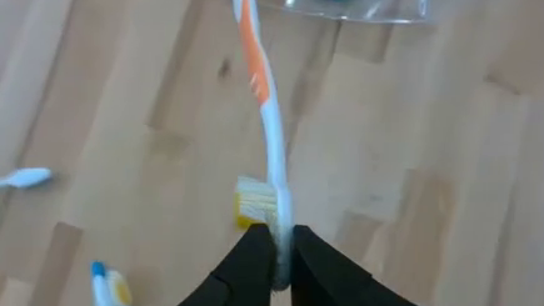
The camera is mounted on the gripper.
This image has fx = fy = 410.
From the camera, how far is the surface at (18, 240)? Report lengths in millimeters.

approx. 309 millimeters

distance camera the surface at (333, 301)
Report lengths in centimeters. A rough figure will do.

approx. 7 centimeters

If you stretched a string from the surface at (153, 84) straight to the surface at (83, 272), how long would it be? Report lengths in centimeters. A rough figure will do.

approx. 17 centimeters

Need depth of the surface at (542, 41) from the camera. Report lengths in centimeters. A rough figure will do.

approx. 37 centimeters

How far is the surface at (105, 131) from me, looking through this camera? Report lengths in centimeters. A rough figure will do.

approx. 33 centimeters

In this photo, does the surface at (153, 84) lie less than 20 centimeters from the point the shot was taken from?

nope

